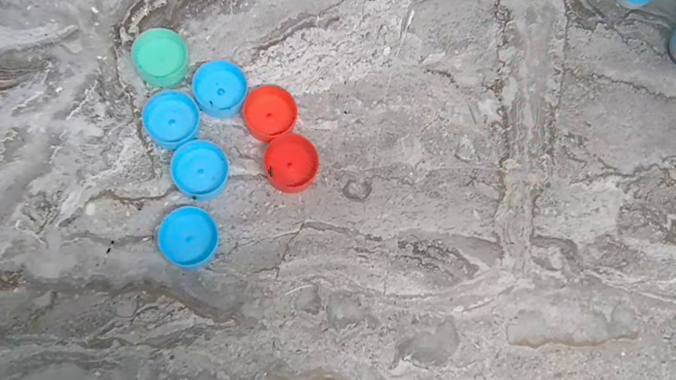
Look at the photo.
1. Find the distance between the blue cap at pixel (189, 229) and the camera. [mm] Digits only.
242
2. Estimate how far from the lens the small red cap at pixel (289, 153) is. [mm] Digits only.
257
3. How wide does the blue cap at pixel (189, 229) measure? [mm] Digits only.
27
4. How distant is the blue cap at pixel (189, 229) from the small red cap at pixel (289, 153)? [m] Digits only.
0.058
